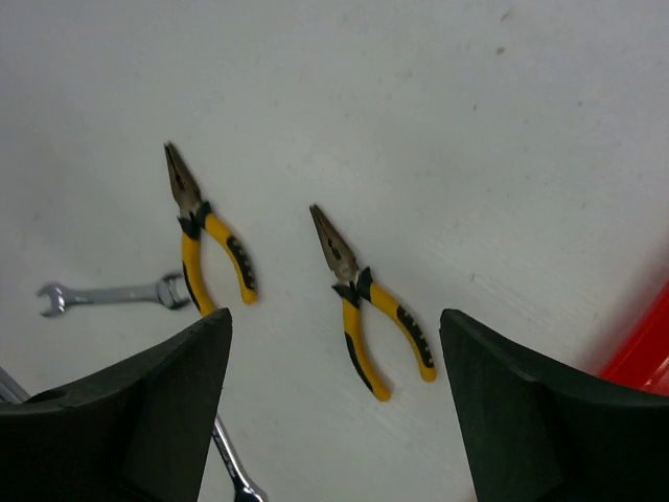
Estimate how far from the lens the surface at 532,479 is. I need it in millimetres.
78 mm

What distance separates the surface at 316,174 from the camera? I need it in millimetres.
342 mm

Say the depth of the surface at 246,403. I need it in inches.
13.7 in

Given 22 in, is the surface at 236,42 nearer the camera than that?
Yes

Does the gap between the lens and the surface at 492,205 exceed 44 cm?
No

